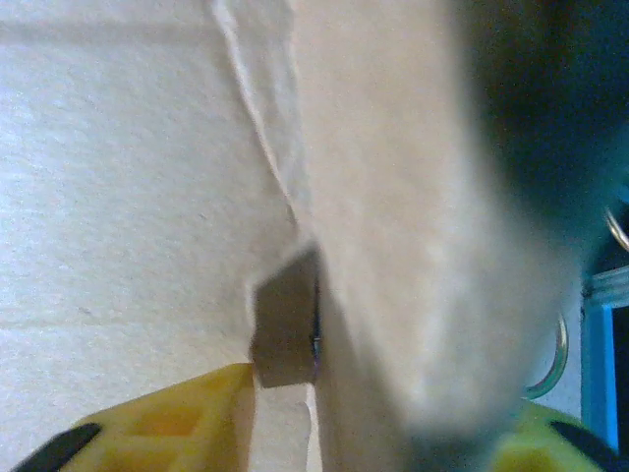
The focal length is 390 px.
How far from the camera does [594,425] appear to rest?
1.637 ft

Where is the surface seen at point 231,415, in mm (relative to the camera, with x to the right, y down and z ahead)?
(-16, 33, 73)

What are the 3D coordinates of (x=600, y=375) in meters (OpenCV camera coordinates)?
(0.399, 0.189, 0.532)

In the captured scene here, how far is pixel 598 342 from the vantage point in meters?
0.552

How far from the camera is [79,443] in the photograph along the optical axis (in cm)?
5.9

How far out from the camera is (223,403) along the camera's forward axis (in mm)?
71

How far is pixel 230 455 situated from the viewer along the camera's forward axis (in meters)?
0.072

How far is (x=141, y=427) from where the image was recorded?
0.067m

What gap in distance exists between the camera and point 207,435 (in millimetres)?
62

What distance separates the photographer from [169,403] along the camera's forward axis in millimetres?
72

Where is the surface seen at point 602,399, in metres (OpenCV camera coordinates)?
(0.390, 0.217, 0.518)

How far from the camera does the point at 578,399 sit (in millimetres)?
499
